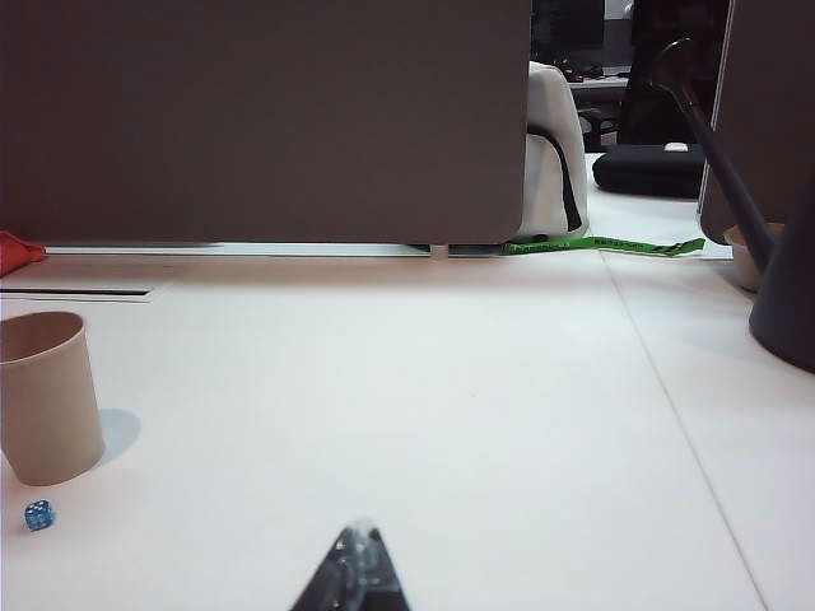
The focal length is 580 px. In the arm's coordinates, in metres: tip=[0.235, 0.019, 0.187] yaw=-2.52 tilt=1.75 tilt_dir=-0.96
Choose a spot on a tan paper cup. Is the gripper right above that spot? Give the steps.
Tan paper cup: pixel (49, 427)
Where the gripper would land: below the image
Error right in the image: about -0.222 m
Error up in the image: about 0.223 m
Image right, in the arm's axes = (cos(yaw), sin(yaw)) = (cos(-2.52), sin(-2.52)) = (-0.813, -0.582)
Image up, in the arm's axes = (-sin(yaw), cos(yaw)) = (0.582, -0.813)
Move = error right * image right + error up * image up = -0.222 * (-0.813, -0.582) + 0.223 * (0.582, -0.813) = (0.310, -0.052) m
Target = tip + move = (0.235, 0.019) + (0.310, -0.052) = (0.545, -0.033) m
Distance to move = sqrt(0.310^2 + (-0.052)^2) = 0.314 m
Lined up (within 0.02 m)? 0.314 >= 0.02, so no
